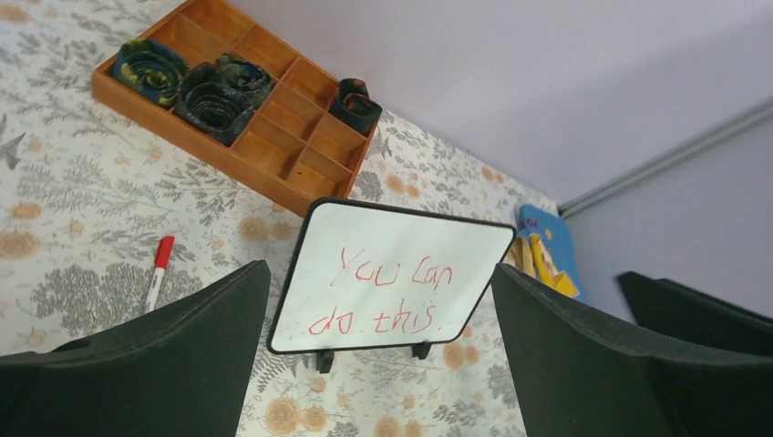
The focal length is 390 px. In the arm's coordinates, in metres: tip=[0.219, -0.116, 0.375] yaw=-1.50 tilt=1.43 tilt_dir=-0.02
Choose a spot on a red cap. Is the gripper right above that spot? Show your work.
Red cap: at (168, 241)
Where the gripper would land: (211, 387)
Error right in the picture ≈ -0.083 m
Error up in the picture ≈ 0.153 m
Picture right, in the arm's axes = (cos(yaw), sin(yaw)) = (cos(-1.50), sin(-1.50)) = (0.071, -0.997)
Picture up, in the arm's axes = (-sin(yaw), cos(yaw)) = (0.997, 0.071)
Move = error right × picture right + error up × picture up = -0.083 × (0.071, -0.997) + 0.153 × (0.997, 0.071) = (0.147, 0.094) m
Goal = tip + move = (0.219, -0.116) + (0.147, 0.094) = (0.366, -0.022) m
Distance to move = √(0.147² + 0.094²) = 0.174 m
Lined up (within 0.02 m)? 0.174 ≥ 0.02, so no
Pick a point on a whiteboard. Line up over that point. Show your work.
Whiteboard: at (390, 272)
Where the gripper would land: (211, 387)
Error right in the picture ≈ 0.156 m
Error up in the picture ≈ 0.125 m
Picture right, in the arm's axes = (cos(yaw), sin(yaw)) = (cos(-1.50), sin(-1.50)) = (0.071, -0.997)
Picture up, in the arm's axes = (-sin(yaw), cos(yaw)) = (0.997, 0.071)
Move = error right × picture right + error up × picture up = 0.156 × (0.071, -0.997) + 0.125 × (0.997, 0.071) = (0.136, -0.147) m
Goal = tip + move = (0.219, -0.116) + (0.136, -0.147) = (0.355, -0.263) m
Distance to move = √(0.136² + (-0.147)²) = 0.200 m
Lined up before moving (within 0.02 m)? 0.200 ≥ 0.02, so no
